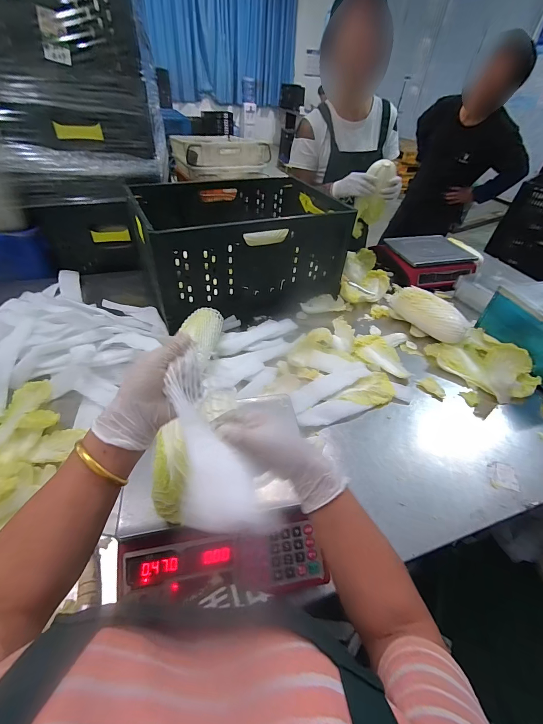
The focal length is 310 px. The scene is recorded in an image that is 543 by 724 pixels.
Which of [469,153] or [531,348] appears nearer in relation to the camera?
[531,348]

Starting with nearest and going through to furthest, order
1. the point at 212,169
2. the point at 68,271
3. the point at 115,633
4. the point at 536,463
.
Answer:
the point at 115,633 → the point at 536,463 → the point at 68,271 → the point at 212,169

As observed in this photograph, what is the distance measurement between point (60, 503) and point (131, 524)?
18.3 cm

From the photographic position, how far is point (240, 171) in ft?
5.290

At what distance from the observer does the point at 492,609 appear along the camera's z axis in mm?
1235

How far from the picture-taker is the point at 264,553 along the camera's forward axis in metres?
0.447

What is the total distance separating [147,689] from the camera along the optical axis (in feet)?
0.592

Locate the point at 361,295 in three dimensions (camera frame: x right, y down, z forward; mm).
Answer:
(308, -228, 1051)

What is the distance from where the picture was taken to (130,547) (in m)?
0.435

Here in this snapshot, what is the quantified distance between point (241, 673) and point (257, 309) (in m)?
0.856

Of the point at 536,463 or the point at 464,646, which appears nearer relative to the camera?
the point at 536,463

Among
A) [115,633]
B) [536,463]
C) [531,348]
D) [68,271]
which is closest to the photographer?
[115,633]

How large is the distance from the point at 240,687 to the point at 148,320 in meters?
0.884

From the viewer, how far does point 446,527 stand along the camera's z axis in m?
0.551

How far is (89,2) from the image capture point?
723 millimetres

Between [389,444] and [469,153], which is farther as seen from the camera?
[469,153]

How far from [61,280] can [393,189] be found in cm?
115.1

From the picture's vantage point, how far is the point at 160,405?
12.76 inches

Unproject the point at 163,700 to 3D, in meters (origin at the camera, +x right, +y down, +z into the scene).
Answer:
(-0.062, 0.194, 0.177)

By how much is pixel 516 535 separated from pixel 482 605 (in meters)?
0.316

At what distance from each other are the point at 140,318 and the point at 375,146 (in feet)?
3.450

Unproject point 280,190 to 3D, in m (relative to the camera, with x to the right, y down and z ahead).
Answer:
(0.034, -0.645, 1.160)

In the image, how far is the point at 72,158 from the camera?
902mm
